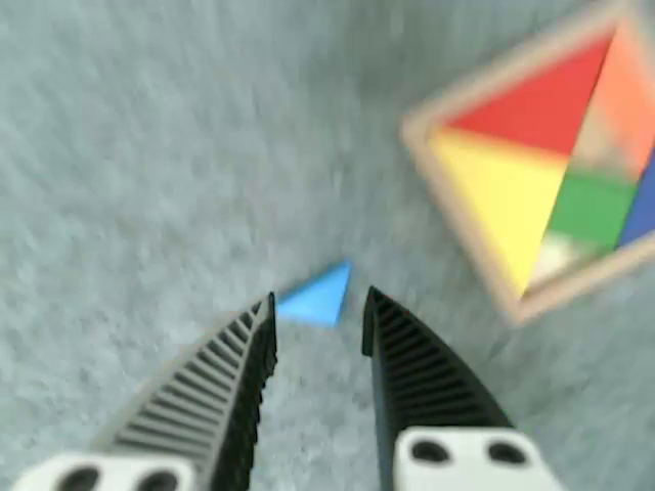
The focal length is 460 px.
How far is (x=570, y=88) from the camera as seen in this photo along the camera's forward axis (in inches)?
8.56

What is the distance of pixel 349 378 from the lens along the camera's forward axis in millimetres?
248

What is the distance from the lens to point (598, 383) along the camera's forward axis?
24.5 centimetres

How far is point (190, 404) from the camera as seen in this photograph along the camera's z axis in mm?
87

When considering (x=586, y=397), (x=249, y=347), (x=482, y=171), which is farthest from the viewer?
(x=586, y=397)

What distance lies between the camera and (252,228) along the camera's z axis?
23.9 centimetres

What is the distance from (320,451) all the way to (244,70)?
205 mm

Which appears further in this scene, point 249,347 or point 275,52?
point 275,52

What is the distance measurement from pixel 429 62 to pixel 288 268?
0.409 ft

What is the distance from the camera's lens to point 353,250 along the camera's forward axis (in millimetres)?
239

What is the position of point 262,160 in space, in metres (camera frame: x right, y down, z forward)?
(-0.032, -0.043, 0.235)

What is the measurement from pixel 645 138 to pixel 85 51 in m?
0.276

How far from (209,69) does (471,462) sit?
0.216 meters

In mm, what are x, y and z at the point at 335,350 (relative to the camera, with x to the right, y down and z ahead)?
(6, 56, 247)

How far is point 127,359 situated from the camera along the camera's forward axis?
0.818ft

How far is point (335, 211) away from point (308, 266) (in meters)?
0.032

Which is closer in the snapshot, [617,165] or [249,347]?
[249,347]

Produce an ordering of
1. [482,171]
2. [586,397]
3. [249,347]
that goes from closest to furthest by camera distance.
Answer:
1. [249,347]
2. [482,171]
3. [586,397]

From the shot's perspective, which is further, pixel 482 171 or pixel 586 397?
pixel 586 397

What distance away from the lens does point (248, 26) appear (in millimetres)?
229

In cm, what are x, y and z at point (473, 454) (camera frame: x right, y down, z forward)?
(2.3, 3.3, 7.3)

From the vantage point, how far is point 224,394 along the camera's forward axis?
89mm

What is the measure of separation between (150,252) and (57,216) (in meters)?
0.051
